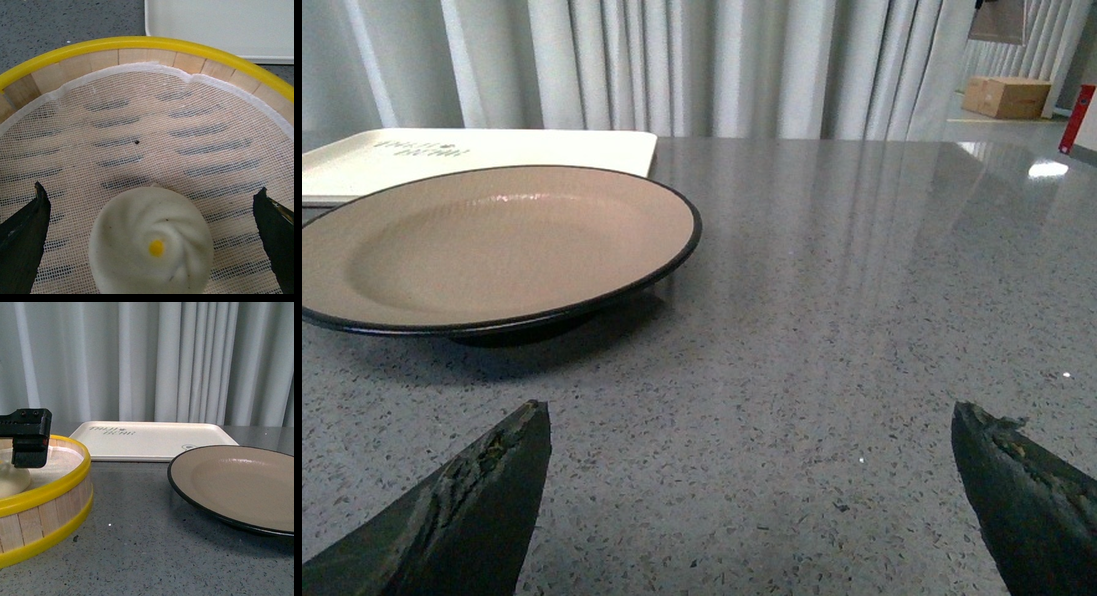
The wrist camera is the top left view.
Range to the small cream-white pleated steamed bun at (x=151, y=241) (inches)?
about 3.8in
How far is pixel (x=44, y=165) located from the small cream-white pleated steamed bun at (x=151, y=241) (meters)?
about 0.080m
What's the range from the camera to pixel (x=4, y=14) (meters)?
about 0.229m
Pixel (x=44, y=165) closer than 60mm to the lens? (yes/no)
no
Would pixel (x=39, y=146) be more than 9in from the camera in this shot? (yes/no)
no
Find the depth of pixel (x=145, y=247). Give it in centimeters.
about 9.5cm
